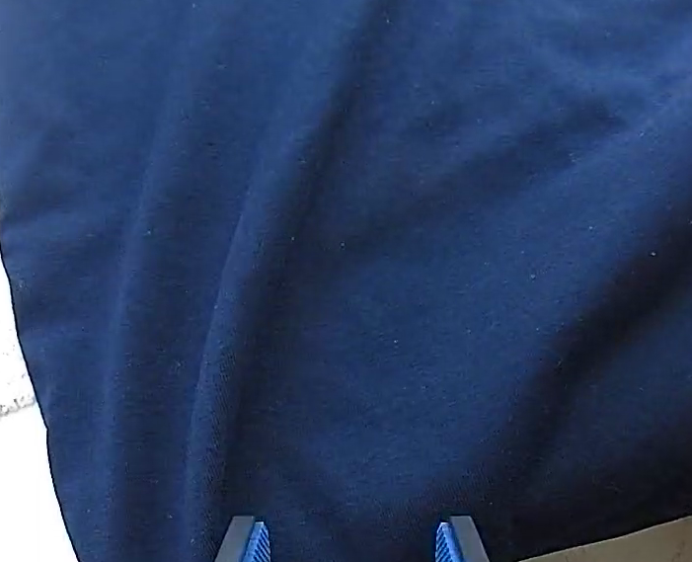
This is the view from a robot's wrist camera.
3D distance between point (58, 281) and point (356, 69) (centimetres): 10.9
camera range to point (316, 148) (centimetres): 16.6
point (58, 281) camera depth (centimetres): 16.4
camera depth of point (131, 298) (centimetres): 15.5
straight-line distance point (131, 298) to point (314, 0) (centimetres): 11.8
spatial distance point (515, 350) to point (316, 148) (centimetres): 7.6
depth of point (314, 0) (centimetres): 19.5
